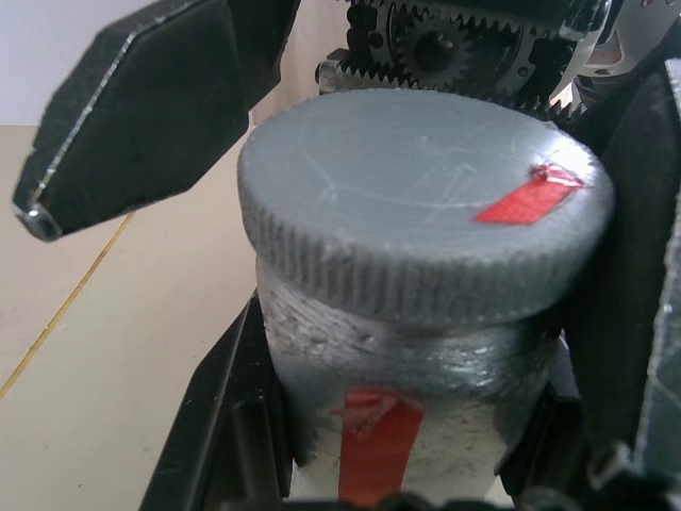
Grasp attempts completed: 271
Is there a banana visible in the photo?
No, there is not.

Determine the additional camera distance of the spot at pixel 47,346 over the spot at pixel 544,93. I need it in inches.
7.5 inches.

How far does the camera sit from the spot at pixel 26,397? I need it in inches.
9.4 inches.

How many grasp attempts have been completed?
A total of 271 grasp attempts have been completed.

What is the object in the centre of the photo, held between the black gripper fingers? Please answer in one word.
Jar

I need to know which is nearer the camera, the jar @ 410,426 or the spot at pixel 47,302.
The jar @ 410,426.

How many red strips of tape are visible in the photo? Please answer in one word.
Two

